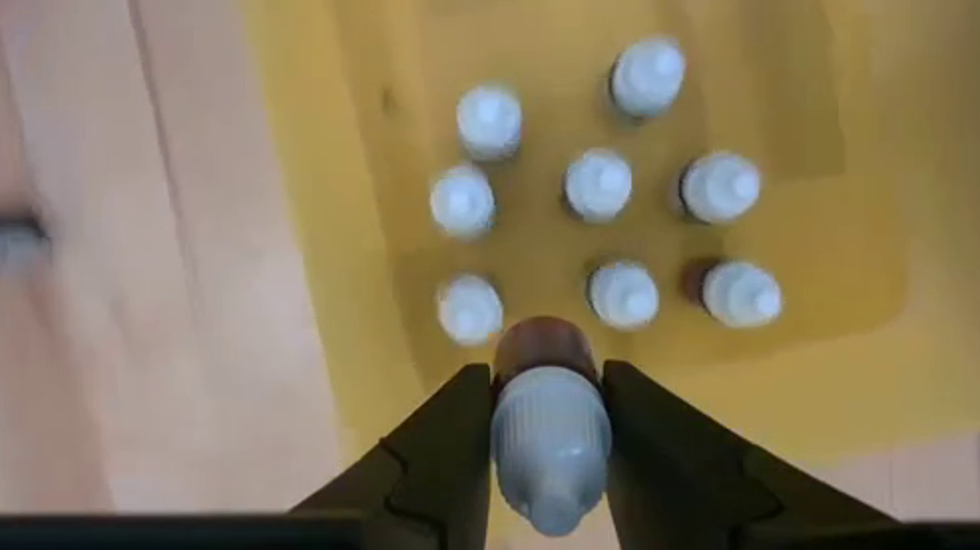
<question>What is the depth of the white cap at (552, 429) relative to the white-capped bottle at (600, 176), as seen from the camera: farther or closer?</question>
<answer>closer</answer>
<question>In which vertical direction within the image would the gripper move toward the white-capped bottle?</question>
<answer>up</answer>
<question>From the camera's view, does the gripper sit left or right of the white-capped bottle?</question>
<answer>left</answer>
